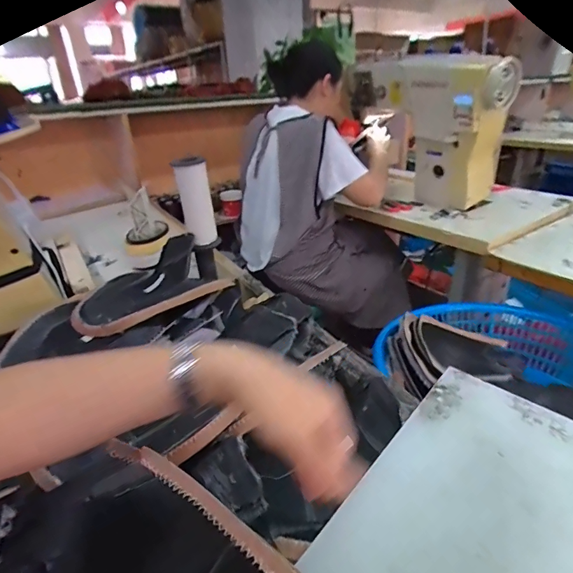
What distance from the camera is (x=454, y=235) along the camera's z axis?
1047mm

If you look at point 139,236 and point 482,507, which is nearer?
point 482,507

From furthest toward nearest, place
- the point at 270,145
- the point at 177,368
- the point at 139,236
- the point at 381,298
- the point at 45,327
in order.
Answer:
the point at 381,298 → the point at 270,145 → the point at 139,236 → the point at 45,327 → the point at 177,368

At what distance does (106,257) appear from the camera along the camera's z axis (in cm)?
109.4

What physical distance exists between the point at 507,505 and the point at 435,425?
0.082 metres

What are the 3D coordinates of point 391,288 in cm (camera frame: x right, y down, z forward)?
(37.7, 0.8, 142.6)

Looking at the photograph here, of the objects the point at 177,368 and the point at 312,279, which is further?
the point at 312,279

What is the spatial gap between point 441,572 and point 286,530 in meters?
0.151

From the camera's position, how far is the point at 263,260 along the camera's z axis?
1223 mm

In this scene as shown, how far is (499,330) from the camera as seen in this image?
97.4cm

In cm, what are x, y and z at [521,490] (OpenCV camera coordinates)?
(19.0, 16.5, 32.0)

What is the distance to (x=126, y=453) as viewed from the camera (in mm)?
396

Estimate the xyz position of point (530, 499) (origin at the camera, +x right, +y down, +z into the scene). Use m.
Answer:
(0.193, 0.168, 0.313)

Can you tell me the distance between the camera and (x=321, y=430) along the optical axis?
0.288m

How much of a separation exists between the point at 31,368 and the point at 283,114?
1.097 meters

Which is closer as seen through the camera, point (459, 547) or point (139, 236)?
point (459, 547)

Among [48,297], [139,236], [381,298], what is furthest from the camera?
[381,298]

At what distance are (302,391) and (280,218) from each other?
0.954 meters

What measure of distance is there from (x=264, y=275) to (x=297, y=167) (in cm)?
34.6

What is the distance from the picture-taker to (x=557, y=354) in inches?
35.92

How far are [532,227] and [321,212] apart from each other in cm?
60.1

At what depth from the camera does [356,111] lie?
1364mm

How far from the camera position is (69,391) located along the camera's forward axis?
0.915 ft
